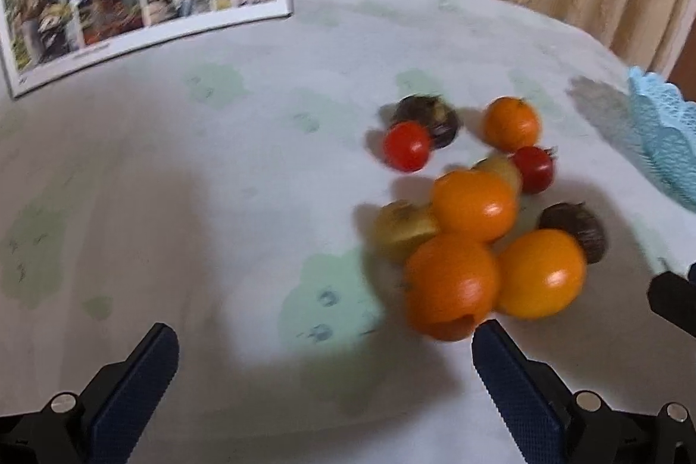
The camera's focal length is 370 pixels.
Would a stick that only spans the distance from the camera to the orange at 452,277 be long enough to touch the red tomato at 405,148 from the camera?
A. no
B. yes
A
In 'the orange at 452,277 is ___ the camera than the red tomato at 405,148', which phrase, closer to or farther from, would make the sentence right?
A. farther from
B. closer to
B
